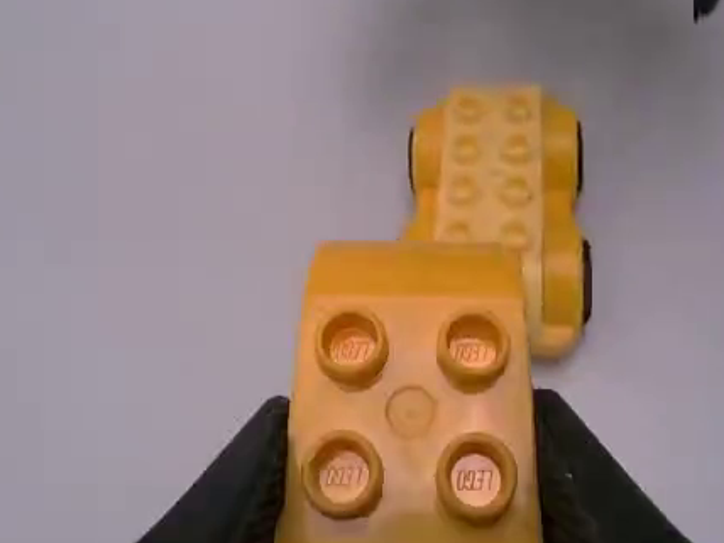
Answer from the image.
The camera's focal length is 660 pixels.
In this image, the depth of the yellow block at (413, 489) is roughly 84 mm.
